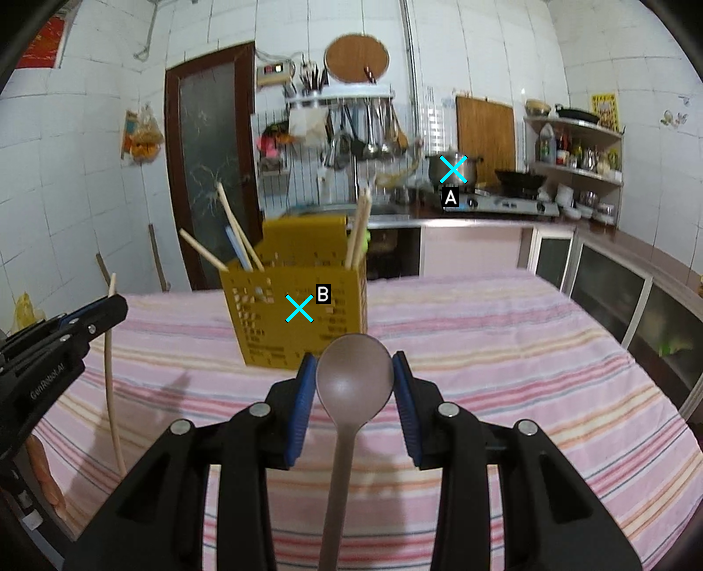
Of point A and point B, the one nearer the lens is point B.
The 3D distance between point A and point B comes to 112.9 cm.
